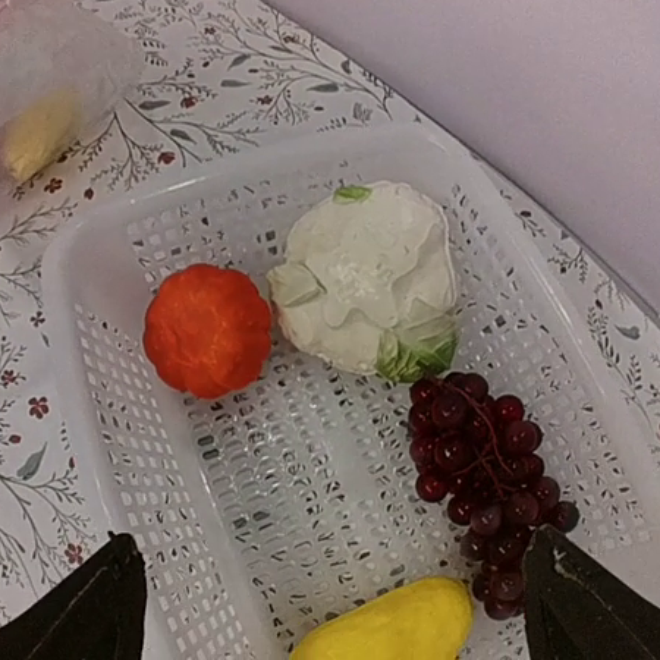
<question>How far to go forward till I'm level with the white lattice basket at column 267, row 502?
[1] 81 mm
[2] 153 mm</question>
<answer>2</answer>
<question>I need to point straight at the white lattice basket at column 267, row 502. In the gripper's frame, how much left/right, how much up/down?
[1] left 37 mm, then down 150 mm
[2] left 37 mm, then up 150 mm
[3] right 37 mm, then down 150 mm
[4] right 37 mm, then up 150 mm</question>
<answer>1</answer>
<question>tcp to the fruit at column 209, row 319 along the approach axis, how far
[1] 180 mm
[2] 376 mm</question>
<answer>1</answer>
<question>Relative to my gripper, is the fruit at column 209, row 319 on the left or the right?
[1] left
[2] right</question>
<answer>1</answer>
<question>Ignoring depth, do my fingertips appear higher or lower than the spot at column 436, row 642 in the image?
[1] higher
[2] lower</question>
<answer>1</answer>
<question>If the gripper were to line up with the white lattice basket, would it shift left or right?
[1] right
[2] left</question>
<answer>2</answer>
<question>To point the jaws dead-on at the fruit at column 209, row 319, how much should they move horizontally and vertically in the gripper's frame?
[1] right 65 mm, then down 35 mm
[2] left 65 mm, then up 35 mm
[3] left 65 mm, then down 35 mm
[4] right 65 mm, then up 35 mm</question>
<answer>3</answer>
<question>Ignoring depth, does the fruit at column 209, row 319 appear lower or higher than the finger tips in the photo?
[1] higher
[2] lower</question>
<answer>1</answer>
